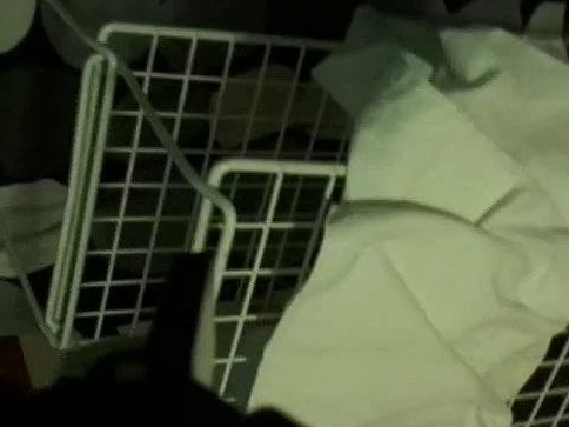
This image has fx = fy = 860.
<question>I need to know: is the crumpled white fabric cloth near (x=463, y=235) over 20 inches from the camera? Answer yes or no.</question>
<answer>No.</answer>
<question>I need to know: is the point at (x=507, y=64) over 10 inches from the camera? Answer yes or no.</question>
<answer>Yes.</answer>
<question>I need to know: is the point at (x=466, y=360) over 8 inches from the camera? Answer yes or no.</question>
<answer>Yes.</answer>
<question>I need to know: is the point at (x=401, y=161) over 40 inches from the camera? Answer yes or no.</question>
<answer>No.</answer>
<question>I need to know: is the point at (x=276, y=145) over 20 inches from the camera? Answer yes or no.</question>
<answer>Yes.</answer>
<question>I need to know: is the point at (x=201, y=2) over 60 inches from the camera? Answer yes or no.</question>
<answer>No.</answer>
